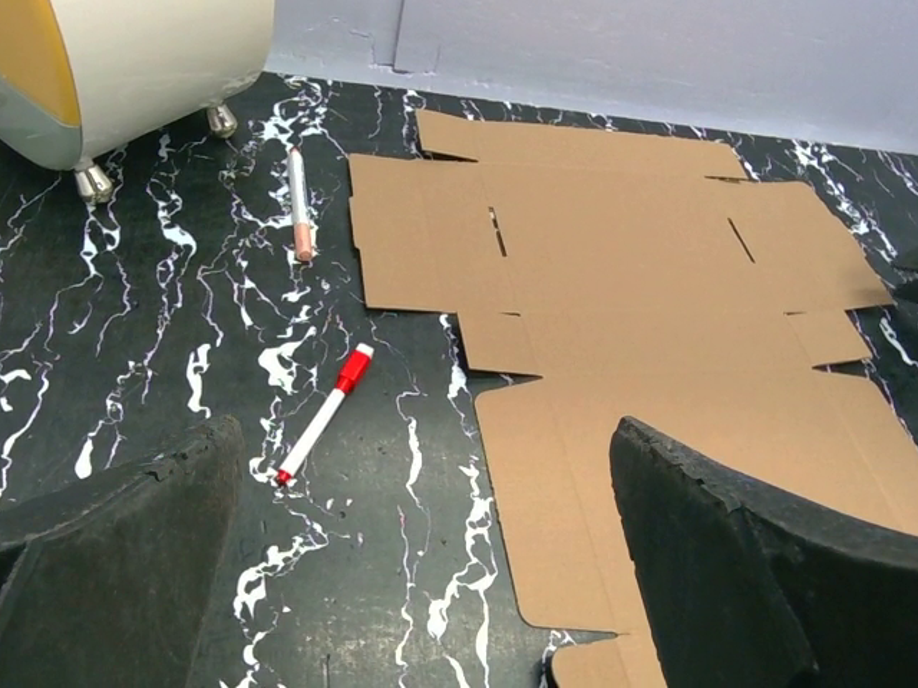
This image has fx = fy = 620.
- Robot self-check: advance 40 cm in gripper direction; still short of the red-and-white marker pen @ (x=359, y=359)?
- nope
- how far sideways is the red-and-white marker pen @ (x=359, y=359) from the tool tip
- left by 5 cm
